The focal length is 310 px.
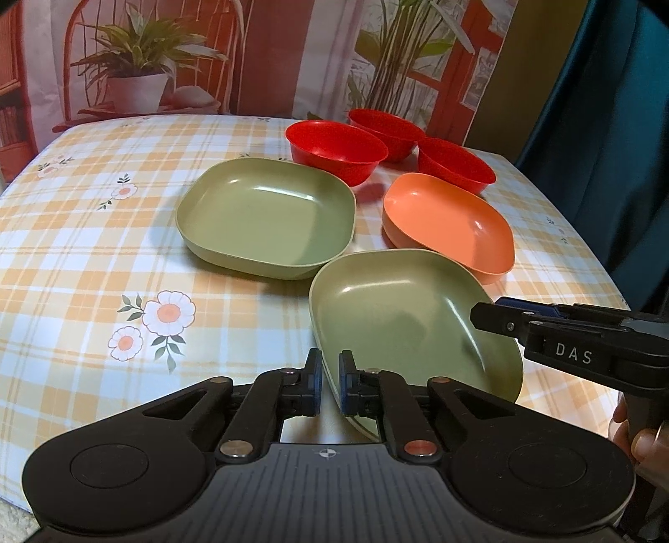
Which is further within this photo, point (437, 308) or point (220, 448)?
point (437, 308)

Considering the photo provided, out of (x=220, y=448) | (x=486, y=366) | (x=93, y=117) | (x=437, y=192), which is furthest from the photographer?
(x=93, y=117)

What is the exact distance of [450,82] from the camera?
497 mm

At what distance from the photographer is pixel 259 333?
7.96 inches

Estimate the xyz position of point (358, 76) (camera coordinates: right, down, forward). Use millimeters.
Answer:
(51, -380, 496)

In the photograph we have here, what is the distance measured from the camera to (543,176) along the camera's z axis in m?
0.56

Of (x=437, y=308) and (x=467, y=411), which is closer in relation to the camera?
(x=467, y=411)

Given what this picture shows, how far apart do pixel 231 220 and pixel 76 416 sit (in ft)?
0.68

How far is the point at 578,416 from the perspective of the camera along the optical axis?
0.19m

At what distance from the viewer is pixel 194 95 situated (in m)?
0.49

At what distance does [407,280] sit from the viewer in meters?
0.22

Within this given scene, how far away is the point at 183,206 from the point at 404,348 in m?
0.20

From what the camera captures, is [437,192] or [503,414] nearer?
[503,414]

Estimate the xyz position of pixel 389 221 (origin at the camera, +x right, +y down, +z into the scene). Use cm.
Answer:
(5.3, -5.4, 28.1)

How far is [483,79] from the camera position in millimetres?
482

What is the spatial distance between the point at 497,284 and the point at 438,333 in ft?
0.41

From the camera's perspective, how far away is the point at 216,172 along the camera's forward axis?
0.922 feet

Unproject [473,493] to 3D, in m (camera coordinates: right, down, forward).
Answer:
(0.026, 0.039, 0.043)

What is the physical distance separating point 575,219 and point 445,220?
351 millimetres

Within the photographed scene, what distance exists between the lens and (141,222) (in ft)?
0.81

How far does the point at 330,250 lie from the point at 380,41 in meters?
0.45

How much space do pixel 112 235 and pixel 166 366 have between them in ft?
0.47

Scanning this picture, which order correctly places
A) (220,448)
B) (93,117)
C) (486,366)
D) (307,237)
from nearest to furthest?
(220,448), (486,366), (307,237), (93,117)
